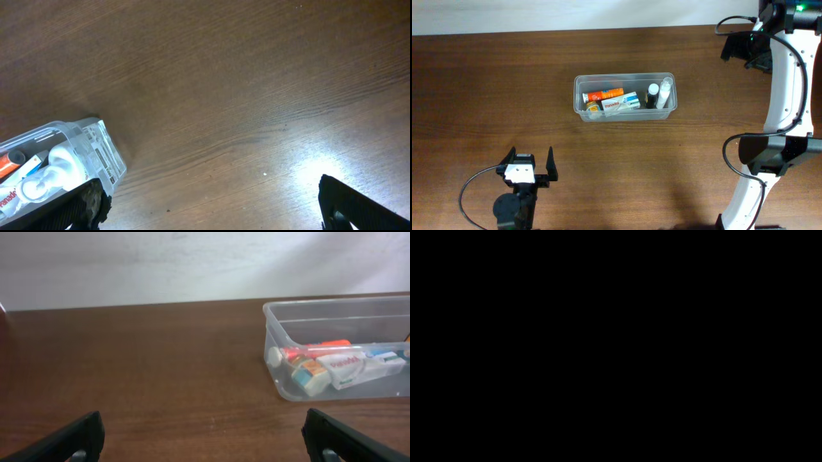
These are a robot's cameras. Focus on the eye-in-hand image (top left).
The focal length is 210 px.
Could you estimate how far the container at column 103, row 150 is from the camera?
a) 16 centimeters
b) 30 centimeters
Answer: b) 30 centimeters
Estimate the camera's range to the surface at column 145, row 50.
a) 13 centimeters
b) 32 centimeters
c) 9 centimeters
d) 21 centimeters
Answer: b) 32 centimeters
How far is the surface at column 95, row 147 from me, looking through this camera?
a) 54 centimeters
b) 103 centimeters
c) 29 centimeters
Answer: c) 29 centimeters
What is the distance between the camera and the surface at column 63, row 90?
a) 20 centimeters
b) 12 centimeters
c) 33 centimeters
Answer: c) 33 centimeters
